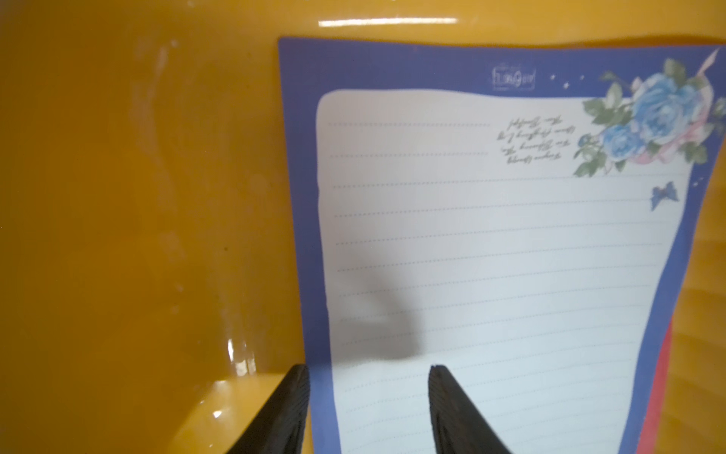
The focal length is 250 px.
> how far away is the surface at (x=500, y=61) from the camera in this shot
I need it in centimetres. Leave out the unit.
8.3
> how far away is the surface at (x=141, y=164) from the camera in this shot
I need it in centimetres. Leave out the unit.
7.4
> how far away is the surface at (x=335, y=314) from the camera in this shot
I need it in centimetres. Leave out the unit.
9.7
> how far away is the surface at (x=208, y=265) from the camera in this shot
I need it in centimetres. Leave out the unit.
8.5
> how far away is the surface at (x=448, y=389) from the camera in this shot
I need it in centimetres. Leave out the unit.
7.8
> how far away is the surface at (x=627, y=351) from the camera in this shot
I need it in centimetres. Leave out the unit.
12.4
